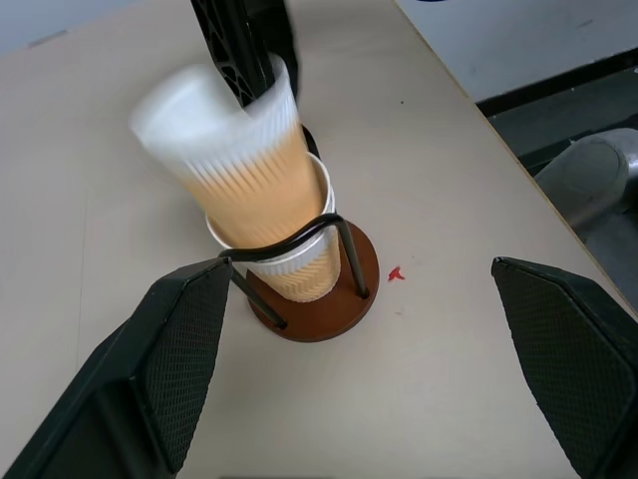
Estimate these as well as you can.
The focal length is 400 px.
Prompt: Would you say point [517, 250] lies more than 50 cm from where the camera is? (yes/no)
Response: no

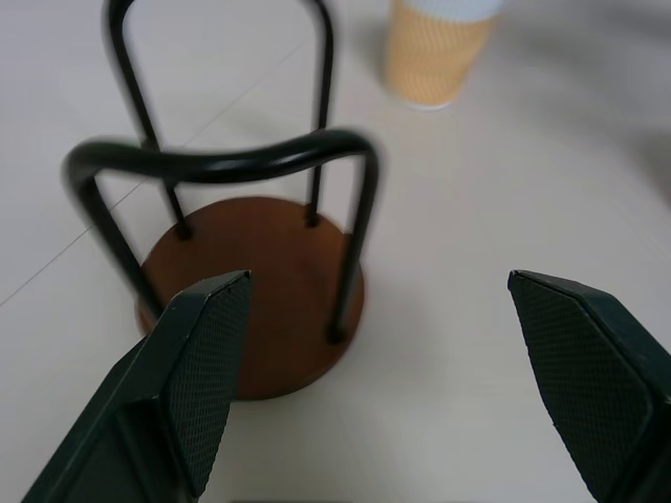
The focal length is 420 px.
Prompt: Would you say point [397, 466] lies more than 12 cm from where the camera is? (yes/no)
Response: yes

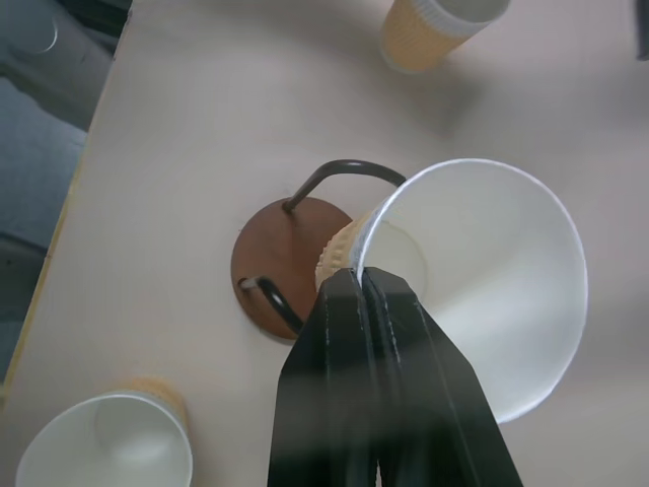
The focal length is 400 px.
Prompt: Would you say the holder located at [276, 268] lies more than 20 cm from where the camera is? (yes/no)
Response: yes

